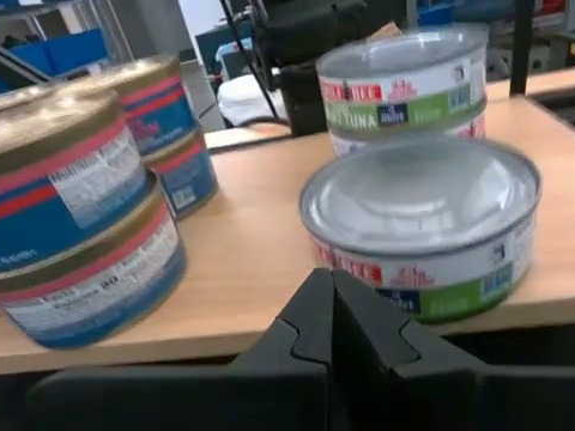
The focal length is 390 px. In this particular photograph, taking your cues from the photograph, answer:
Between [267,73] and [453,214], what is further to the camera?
[267,73]

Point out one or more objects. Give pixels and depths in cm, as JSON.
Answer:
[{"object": "silver-topped tin", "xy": [421, 228], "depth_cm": 12.5}]

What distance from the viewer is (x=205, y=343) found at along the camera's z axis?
0.154 metres

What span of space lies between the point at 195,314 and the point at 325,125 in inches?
8.25

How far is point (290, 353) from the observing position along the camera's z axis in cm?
6.1

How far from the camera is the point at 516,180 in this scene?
0.130 m

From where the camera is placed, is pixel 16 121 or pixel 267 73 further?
pixel 267 73

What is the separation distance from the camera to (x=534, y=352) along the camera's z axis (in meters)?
0.159

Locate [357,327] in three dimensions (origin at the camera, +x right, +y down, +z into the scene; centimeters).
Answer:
(1.3, 2.1, 7.4)

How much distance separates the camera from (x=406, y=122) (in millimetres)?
180

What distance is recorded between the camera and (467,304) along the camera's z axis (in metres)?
0.125

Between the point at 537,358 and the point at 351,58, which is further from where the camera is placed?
the point at 351,58

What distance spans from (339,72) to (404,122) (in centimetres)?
4.1

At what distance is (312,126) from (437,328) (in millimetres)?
229

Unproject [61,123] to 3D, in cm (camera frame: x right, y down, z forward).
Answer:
(-7.6, -3.1, 13.3)

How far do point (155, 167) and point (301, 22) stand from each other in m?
0.152

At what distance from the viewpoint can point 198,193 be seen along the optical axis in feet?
0.810

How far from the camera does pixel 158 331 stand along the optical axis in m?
0.161
